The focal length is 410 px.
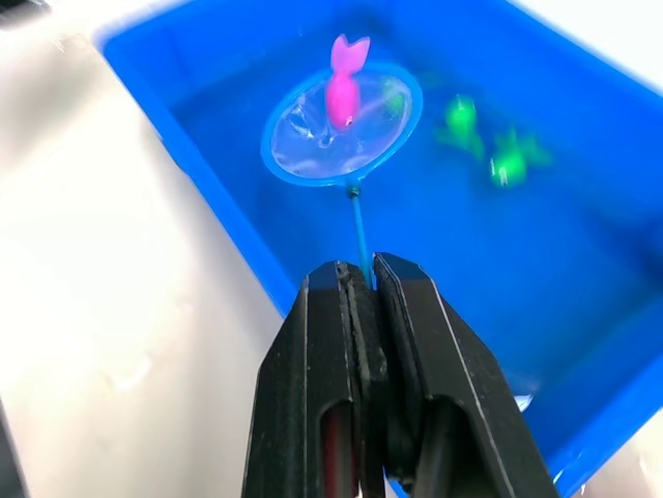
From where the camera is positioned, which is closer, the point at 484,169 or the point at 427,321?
the point at 427,321

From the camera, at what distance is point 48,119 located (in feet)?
1.034

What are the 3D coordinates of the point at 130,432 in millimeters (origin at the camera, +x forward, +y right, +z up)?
(206, -104, -95)

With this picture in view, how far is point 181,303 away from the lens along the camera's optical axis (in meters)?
0.233

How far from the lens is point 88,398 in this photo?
0.713 feet

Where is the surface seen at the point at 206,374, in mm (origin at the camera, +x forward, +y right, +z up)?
(213, -66, -67)

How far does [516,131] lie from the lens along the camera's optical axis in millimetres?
235

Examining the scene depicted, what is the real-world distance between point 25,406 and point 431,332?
0.836 feet

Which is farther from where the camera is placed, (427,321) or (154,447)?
(154,447)

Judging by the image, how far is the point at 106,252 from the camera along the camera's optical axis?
0.831ft

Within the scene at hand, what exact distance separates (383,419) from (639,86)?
203mm

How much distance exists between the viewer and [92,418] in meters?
0.212

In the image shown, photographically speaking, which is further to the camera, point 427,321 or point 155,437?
point 155,437

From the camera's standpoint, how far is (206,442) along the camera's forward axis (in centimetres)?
20.0

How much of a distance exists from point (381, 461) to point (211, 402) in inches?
6.56

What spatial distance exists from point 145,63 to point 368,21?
0.158 meters

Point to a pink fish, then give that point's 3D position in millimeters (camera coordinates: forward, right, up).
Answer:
[344,93], at (188, 6, 71)

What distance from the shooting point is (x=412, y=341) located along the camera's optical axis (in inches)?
2.39
